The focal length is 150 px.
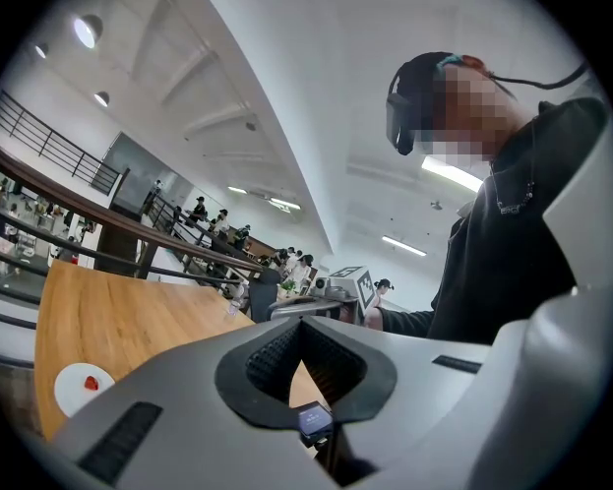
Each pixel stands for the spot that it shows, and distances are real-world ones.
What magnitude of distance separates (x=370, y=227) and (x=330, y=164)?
2.637 metres

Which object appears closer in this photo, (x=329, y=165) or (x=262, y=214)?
(x=329, y=165)

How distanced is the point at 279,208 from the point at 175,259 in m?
3.466

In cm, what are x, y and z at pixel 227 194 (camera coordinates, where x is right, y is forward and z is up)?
(-311.4, 533.2, 201.9)

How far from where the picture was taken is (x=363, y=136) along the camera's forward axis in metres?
1.869

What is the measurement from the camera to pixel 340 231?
4.265 meters

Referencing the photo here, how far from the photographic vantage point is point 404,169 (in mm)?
2006

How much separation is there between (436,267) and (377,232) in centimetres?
207.7

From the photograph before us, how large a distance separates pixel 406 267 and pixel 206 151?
738.3cm

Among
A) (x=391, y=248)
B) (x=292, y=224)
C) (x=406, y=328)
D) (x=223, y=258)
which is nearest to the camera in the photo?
(x=406, y=328)

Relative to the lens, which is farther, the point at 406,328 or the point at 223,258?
the point at 223,258

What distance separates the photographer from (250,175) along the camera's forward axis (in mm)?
4468

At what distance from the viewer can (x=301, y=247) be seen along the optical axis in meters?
4.927

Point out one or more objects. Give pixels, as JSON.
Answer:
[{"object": "small lit screen", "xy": [314, 423]}]

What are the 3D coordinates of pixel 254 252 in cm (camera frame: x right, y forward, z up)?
(-190.1, 525.0, -27.0)

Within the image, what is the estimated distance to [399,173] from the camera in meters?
2.126

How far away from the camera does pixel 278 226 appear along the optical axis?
524.1 cm

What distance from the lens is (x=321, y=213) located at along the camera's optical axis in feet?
7.513
